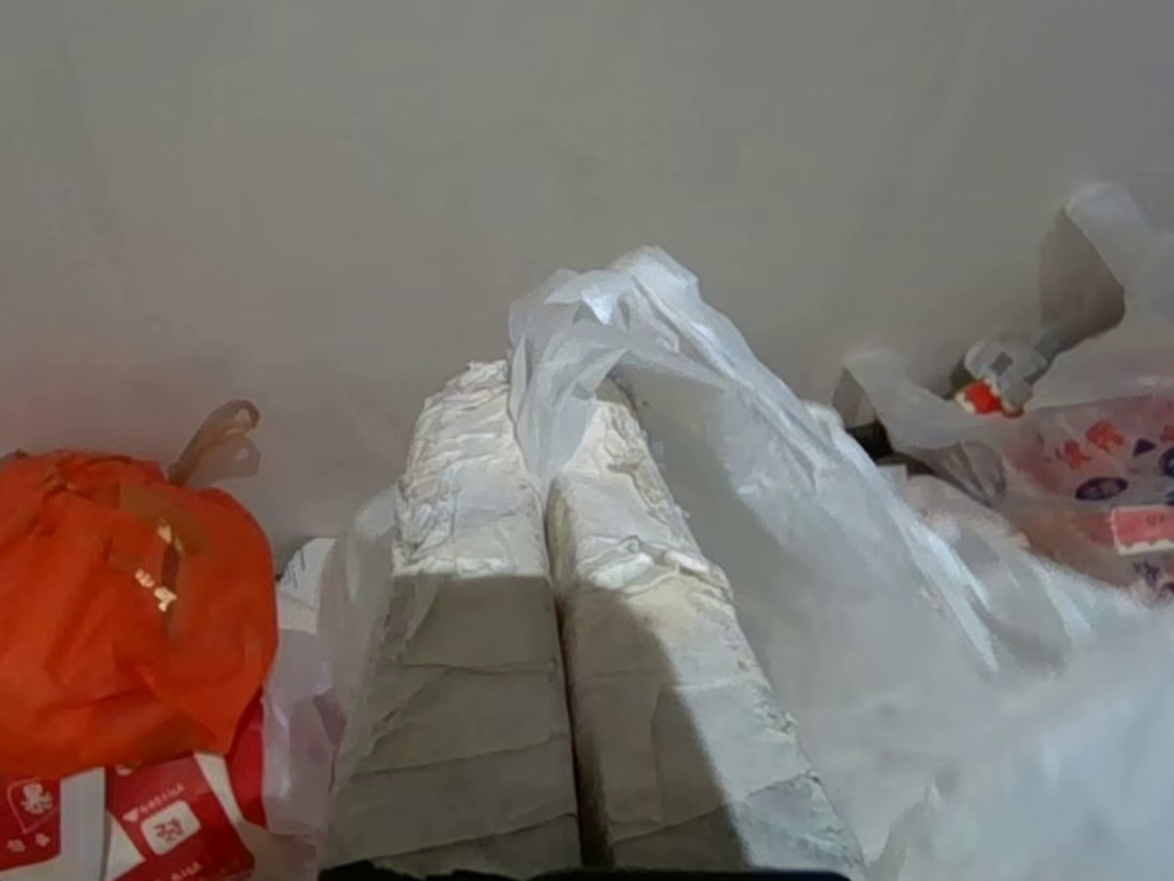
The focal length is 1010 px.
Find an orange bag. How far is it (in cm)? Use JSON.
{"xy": [56, 618], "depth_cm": 54.6}
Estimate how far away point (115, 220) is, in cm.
57.0
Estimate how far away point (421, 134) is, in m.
0.585
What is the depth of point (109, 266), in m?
0.591
